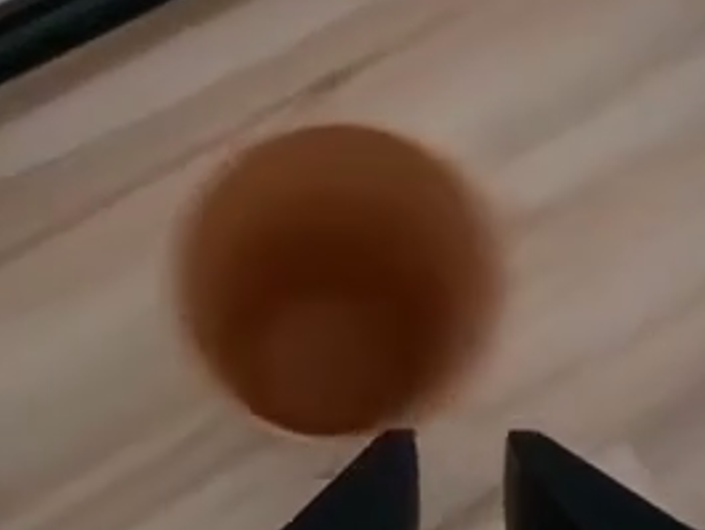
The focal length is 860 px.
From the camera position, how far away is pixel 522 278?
0.353 meters

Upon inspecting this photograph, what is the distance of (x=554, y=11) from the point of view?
390mm

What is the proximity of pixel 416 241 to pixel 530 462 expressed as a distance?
0.548ft

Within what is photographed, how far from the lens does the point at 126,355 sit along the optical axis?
334 mm

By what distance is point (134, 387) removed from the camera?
331 millimetres

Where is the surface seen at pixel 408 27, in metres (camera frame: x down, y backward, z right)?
(-0.102, -0.382, 0.025)

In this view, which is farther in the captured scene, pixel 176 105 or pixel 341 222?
pixel 176 105

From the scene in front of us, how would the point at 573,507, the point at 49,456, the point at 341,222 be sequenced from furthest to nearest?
the point at 49,456 → the point at 341,222 → the point at 573,507

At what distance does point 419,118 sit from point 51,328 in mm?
172

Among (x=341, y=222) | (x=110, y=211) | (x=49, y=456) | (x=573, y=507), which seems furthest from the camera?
(x=110, y=211)

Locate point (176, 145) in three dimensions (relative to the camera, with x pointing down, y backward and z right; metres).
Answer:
(-0.048, -0.360, -0.071)

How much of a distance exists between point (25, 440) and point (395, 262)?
158 mm

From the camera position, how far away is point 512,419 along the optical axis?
336mm

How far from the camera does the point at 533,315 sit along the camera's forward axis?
1.145 feet

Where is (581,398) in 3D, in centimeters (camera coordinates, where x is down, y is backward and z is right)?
(5.4, -34.1, 9.2)

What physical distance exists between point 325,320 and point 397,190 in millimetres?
104

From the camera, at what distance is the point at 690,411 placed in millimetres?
342

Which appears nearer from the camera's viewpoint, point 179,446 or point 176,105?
point 179,446

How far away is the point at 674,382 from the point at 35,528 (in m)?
0.255

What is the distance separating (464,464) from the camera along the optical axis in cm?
33.0

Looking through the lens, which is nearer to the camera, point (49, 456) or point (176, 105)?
point (49, 456)

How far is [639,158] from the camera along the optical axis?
37.2 cm

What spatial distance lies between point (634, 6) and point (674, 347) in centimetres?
15.7
